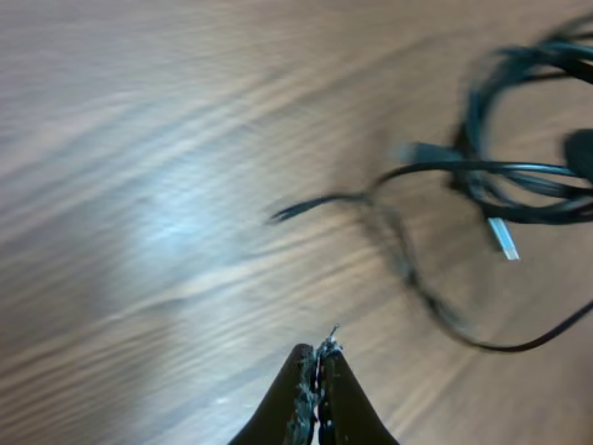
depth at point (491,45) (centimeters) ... 40
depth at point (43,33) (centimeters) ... 25
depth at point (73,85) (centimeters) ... 25
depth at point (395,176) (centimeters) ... 34
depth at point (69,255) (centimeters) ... 25
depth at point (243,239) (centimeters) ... 29
